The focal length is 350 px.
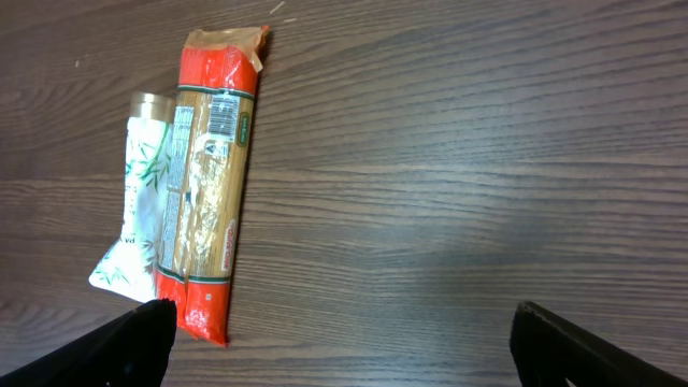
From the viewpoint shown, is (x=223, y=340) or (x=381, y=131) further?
(x=223, y=340)

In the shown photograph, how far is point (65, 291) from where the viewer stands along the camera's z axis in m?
0.43

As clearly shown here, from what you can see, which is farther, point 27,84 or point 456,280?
point 27,84

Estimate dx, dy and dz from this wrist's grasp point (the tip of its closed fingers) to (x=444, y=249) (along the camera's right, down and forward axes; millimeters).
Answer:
(87, 14, 196)

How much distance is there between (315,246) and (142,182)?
0.18 meters

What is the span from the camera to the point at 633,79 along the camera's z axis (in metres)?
0.26

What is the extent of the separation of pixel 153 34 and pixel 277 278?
1.046 feet

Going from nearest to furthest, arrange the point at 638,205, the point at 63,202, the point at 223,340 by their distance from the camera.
the point at 638,205, the point at 223,340, the point at 63,202

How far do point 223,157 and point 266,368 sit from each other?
208mm

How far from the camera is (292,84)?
344mm

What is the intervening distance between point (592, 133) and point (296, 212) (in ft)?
0.83

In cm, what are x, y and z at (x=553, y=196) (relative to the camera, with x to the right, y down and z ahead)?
(16.4, 0.3, 26.7)

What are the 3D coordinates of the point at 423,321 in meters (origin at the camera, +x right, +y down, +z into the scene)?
(0.069, 0.110, 0.293)

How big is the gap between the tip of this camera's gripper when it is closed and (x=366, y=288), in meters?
0.22

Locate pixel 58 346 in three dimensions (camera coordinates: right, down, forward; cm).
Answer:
(-35.2, 19.3, 43.1)

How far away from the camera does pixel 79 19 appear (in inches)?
17.58

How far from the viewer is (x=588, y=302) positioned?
0.840 ft

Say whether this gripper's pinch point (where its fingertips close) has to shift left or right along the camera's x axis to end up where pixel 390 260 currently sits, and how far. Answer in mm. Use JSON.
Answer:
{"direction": "right", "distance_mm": 44}

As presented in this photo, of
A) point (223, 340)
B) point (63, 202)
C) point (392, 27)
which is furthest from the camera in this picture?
point (63, 202)

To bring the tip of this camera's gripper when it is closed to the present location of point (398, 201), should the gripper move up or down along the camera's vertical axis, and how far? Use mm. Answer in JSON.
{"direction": "up", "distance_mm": 26}

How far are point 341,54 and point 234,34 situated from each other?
10.9cm

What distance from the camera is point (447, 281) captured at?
0.946 feet

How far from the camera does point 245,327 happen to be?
0.35 meters

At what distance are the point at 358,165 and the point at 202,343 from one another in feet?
0.81

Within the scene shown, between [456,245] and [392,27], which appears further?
[392,27]

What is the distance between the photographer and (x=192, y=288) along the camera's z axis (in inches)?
13.01

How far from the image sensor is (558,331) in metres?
0.07
